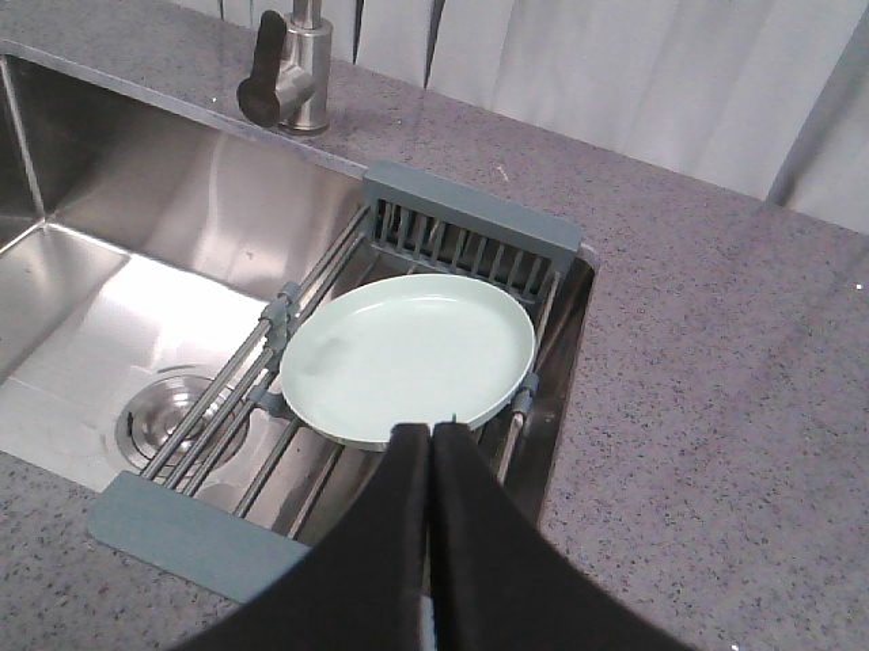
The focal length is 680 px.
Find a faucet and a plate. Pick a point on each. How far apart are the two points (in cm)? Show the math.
Faucet: at (281, 94), depth ≈ 53.7 cm
Plate: at (429, 349), depth ≈ 50.3 cm
Offset in the image plane ≈ 23.2 cm
Depth offset = 53.7 - 50.3 = 3.4 cm
Distance = sqrt(offset in the image plane^2 + depth offset^2) = sqrt(23.2^2 + 3.4^2) = 23.4 cm
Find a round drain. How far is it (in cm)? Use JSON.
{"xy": [150, 419], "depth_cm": 59.9}
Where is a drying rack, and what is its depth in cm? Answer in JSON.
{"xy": [421, 223], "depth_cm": 58.6}
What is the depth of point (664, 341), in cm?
49.3
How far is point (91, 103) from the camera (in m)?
0.63
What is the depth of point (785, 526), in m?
0.39
